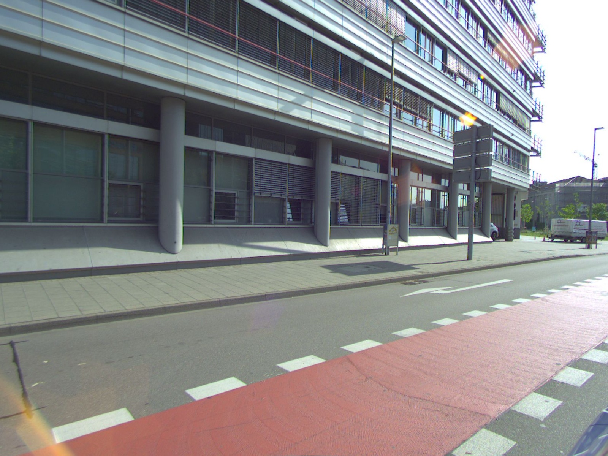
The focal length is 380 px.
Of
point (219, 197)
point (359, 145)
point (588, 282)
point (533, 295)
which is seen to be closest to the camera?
point (533, 295)

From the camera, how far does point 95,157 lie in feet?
31.3

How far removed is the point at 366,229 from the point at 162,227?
949 centimetres

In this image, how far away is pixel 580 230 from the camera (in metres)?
33.6

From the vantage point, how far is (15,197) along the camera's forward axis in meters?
8.33

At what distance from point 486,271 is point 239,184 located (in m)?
8.68

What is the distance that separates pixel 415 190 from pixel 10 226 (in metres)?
17.9

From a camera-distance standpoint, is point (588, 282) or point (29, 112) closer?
point (29, 112)

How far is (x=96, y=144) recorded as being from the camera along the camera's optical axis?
9.57 m

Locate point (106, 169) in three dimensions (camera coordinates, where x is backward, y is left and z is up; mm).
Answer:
(-9363, 4853, 1380)

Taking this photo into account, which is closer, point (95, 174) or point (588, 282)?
point (95, 174)

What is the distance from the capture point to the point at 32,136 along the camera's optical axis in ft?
27.2

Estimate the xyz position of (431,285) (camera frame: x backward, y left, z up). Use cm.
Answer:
(-951, -323, -140)

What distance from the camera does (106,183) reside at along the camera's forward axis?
30.8ft

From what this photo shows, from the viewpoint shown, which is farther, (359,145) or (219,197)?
(359,145)

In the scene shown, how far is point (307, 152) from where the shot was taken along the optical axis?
14489 millimetres

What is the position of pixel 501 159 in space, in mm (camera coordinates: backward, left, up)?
(-26467, -14075, 4651)

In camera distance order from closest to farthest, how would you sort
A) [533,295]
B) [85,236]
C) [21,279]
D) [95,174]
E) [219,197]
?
[21,279] < [533,295] < [85,236] < [95,174] < [219,197]

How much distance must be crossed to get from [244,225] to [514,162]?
25.7 m

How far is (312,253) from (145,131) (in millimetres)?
6612

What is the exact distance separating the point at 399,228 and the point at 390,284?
6639 mm

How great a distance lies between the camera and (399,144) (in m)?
16.6

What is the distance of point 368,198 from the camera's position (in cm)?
1723
